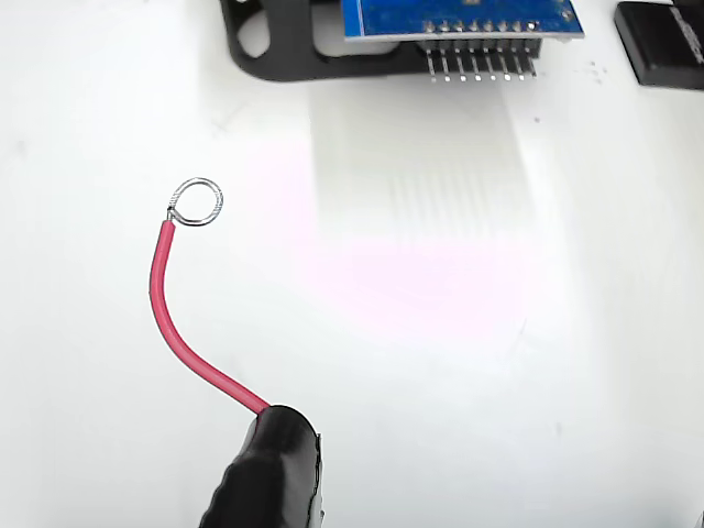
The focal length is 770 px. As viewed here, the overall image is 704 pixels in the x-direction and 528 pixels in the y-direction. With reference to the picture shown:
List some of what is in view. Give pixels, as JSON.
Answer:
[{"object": "thick black sleeve", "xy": [268, 473]}, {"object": "ring terminal", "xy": [199, 204]}, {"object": "red wire", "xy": [166, 320]}]

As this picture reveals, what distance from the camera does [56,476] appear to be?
255 mm

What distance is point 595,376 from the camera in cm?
27.4

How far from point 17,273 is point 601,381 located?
24.6 cm

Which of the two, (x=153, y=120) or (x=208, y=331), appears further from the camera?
(x=153, y=120)

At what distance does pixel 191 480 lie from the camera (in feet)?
0.84

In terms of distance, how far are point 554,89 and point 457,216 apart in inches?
3.49

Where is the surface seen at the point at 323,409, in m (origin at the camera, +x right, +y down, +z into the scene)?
(-0.017, 0.051, 0.269)

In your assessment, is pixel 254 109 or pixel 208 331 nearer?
pixel 208 331

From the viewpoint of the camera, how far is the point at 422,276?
295 millimetres

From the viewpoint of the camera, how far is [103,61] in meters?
0.35

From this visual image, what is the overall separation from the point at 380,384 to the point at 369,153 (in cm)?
10.4

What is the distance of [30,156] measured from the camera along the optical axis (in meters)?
0.33

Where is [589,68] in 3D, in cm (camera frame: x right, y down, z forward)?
(10.7, -9.8, 34.9)

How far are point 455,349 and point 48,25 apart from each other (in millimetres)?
288

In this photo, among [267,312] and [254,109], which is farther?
[254,109]

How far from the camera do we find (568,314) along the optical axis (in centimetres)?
28.6

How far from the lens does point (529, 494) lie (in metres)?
0.25
